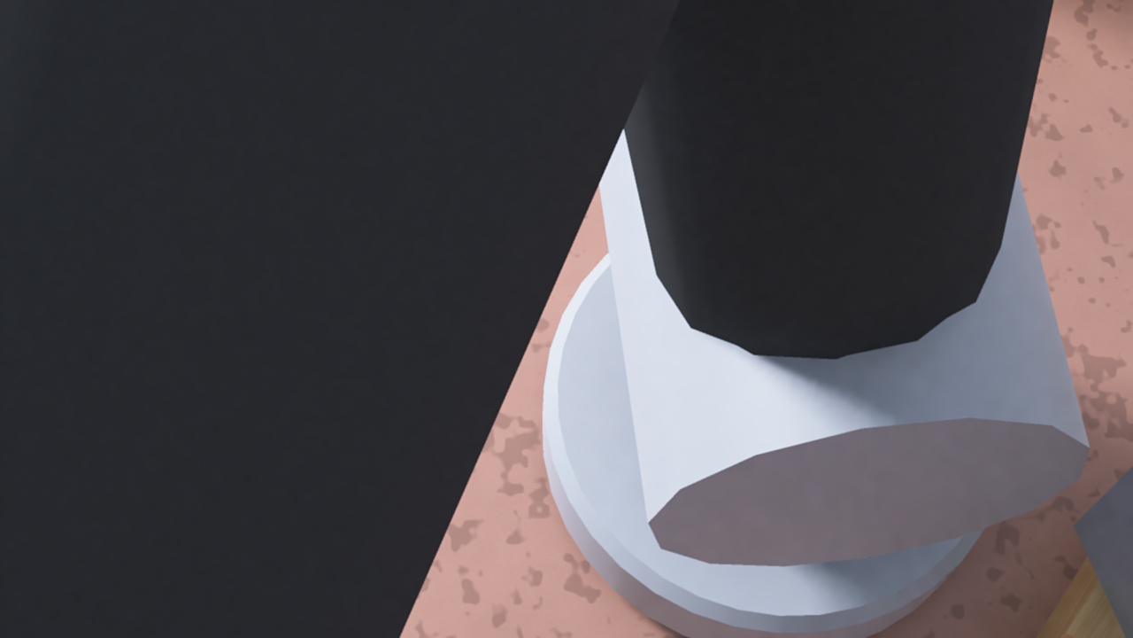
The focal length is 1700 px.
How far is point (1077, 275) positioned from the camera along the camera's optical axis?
22.74 inches

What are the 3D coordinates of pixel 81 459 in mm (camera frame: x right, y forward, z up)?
(-44, 155, -13)

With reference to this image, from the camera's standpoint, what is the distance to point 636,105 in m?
0.320

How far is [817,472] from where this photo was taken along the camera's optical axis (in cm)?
39.8

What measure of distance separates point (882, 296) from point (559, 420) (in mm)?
175

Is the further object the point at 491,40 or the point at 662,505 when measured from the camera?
the point at 662,505

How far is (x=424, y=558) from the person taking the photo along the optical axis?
189 millimetres

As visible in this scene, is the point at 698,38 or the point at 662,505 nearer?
the point at 698,38

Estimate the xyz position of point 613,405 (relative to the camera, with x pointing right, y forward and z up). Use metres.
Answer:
(0.014, 0.515, -0.026)

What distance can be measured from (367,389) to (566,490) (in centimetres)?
35.0

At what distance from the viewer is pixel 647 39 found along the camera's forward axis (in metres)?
0.162

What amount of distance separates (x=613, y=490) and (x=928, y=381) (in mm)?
147

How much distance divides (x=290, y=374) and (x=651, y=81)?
0.514 feet

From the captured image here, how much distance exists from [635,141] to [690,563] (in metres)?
0.186

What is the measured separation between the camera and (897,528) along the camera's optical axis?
449mm

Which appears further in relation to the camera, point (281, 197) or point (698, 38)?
point (698, 38)

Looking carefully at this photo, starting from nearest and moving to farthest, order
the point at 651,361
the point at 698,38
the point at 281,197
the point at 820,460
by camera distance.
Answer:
the point at 281,197 < the point at 698,38 < the point at 820,460 < the point at 651,361

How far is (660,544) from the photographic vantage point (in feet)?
1.432

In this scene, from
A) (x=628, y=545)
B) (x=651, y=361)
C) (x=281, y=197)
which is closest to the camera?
(x=281, y=197)

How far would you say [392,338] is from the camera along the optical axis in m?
0.159

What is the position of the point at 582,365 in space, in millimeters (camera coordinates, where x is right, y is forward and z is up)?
(5, 520, -14)

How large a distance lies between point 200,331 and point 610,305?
381 millimetres

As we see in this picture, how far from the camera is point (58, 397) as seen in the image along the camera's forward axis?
15.2 centimetres
